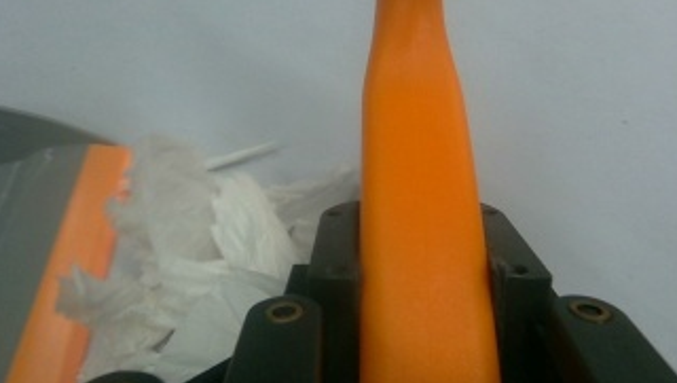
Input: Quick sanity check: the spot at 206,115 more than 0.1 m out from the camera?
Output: yes
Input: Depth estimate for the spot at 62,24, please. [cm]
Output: Looks like 22.1 cm.
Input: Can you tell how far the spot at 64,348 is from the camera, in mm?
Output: Looks like 132 mm.
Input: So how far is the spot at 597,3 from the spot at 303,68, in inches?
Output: Best guess: 5.7 in.
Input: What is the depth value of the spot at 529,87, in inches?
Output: 7.5 in from the camera.
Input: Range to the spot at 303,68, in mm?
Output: I'd estimate 201 mm.
